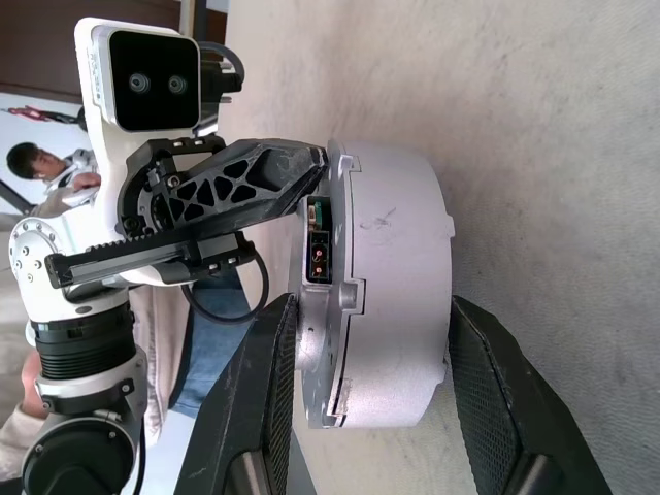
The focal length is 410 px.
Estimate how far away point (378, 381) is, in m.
0.09
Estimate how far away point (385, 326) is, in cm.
8.3
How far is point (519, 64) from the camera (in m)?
0.11
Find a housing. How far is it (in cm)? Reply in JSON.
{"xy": [403, 288], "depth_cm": 8.4}
